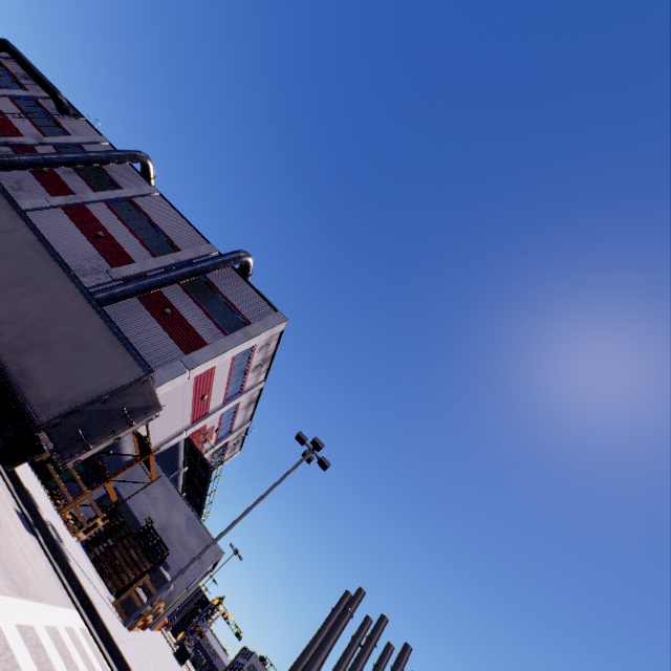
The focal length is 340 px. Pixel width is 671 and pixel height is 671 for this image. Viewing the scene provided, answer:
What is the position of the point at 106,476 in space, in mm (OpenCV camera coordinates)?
(-11618, 7152, 17016)

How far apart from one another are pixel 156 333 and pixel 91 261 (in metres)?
6.99

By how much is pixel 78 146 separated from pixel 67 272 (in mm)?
25472

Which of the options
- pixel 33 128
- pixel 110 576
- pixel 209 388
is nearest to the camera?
pixel 110 576

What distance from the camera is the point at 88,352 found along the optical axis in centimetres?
952

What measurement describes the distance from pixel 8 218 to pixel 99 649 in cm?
1353

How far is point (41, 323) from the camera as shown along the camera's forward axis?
9.65 meters

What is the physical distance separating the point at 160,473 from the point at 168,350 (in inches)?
357

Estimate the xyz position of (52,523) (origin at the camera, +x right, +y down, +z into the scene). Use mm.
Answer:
(-8896, 5925, 10562)

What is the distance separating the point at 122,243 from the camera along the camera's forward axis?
75.7 ft

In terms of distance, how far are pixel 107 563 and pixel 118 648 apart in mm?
10368

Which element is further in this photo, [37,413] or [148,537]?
[148,537]

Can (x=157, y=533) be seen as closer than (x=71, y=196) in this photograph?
Yes

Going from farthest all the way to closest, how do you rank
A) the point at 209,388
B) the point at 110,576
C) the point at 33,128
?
1. the point at 33,128
2. the point at 209,388
3. the point at 110,576

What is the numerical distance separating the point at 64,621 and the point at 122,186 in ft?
95.9

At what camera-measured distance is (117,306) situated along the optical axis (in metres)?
19.9

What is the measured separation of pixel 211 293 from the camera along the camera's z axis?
76.1 ft

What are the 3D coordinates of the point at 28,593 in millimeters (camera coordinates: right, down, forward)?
(-5288, 4456, 5785)

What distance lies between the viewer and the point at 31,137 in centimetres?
2653

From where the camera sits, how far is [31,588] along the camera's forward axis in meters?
6.11

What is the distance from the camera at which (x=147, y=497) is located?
2119cm

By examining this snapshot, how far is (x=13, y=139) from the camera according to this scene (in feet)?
84.1

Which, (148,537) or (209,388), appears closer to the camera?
(148,537)
